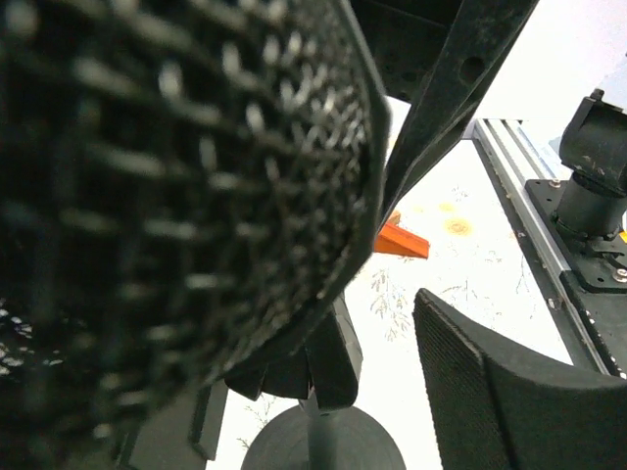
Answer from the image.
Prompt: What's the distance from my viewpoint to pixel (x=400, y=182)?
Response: Roughly 15.4 centimeters

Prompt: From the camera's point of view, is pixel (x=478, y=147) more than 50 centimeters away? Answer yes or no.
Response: Yes

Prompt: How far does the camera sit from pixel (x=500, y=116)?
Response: Roughly 72.2 centimeters

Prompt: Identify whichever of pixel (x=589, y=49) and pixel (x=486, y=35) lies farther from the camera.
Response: Pixel (x=589, y=49)

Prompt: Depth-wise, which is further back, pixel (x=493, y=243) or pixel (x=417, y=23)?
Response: Pixel (x=493, y=243)

